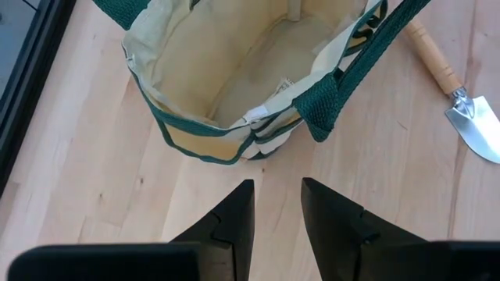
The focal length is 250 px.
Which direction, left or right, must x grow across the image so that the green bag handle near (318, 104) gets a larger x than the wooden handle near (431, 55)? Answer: Left
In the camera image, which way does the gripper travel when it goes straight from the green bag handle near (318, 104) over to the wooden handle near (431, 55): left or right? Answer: Right
